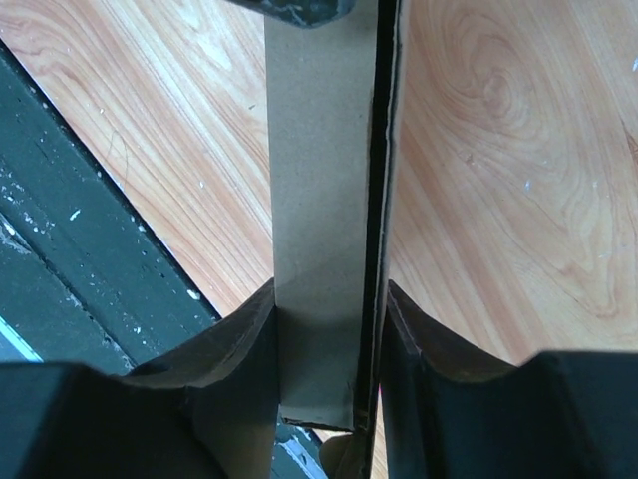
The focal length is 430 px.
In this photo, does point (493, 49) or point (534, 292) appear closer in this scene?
point (493, 49)

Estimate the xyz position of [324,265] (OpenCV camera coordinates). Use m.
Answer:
(0.001, 0.006, 0.104)

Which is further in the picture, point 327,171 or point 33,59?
point 33,59

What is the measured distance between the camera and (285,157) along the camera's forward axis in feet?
0.314

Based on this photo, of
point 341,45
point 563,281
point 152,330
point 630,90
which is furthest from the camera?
point 152,330

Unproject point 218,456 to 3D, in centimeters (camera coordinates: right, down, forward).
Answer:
(-1.5, 3.3, 6.6)

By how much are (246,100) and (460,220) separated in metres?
0.104

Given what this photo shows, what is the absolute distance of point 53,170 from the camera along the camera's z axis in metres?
0.210

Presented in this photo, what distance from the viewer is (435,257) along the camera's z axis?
19.1cm

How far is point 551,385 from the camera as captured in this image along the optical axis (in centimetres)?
3.3

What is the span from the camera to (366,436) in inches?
4.73

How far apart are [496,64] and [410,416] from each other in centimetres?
13.4

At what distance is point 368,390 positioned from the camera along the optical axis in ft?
0.382

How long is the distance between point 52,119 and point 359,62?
175 mm

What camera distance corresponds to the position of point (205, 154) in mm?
193

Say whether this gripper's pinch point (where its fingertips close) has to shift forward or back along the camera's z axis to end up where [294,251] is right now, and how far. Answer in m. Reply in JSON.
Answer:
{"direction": "back", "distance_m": 0.045}

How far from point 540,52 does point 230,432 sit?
0.522ft

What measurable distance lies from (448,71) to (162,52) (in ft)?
0.382

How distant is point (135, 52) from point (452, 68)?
13.1cm

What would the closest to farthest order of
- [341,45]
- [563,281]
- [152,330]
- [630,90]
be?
[341,45] → [630,90] → [563,281] → [152,330]

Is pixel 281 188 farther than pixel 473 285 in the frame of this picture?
No

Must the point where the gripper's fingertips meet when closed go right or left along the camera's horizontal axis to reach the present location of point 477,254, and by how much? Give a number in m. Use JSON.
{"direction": "right", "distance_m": 0.071}

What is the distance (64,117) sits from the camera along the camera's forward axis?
20.0 centimetres

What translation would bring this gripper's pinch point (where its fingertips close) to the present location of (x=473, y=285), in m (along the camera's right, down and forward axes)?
(0.072, 0.004, 0.043)

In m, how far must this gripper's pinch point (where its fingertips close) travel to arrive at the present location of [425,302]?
0.074

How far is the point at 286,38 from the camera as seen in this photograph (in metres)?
0.087

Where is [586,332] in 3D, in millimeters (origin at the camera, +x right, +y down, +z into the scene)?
(122, 42, 190)
